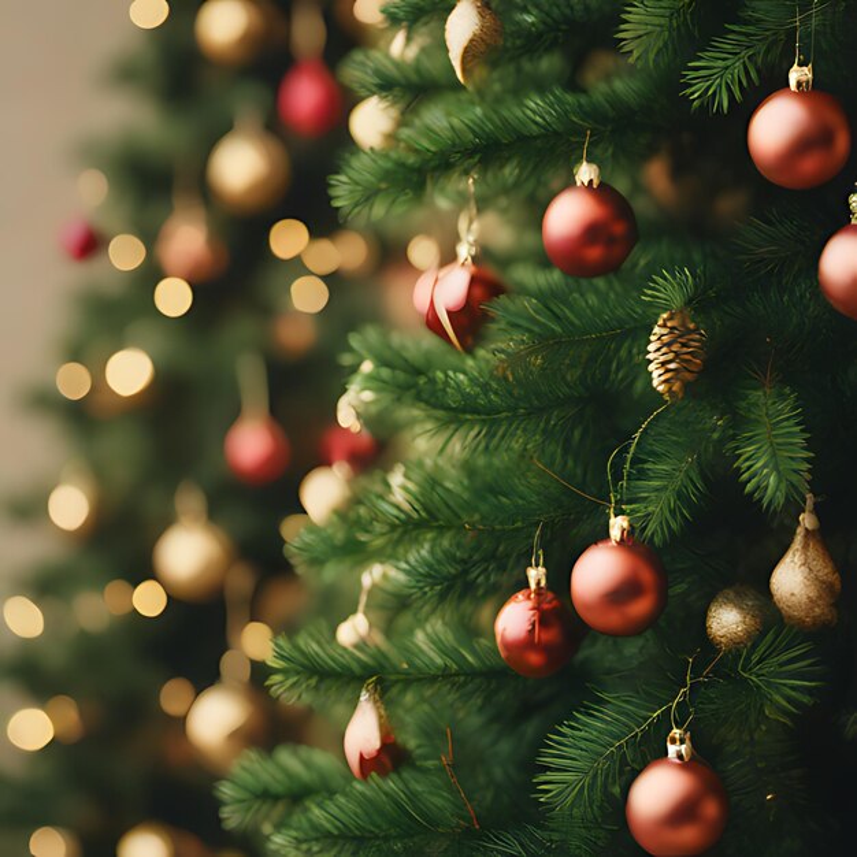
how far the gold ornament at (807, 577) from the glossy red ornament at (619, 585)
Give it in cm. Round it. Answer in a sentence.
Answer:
The vector from the gold ornament at (807, 577) to the glossy red ornament at (619, 585) has a length of 12 centimeters.
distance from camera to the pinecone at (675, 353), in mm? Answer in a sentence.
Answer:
In this image, the depth of the pinecone at (675, 353) is roughly 983 millimeters.
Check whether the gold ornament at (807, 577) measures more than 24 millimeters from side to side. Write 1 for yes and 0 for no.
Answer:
1
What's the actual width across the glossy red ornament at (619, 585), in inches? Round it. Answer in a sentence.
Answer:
Measured across, the glossy red ornament at (619, 585) comes to 2 inches.
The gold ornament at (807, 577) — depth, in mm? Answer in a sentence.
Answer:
The gold ornament at (807, 577) sits 992 millimeters from the camera.
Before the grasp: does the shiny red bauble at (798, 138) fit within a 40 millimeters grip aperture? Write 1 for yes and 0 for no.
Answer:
0
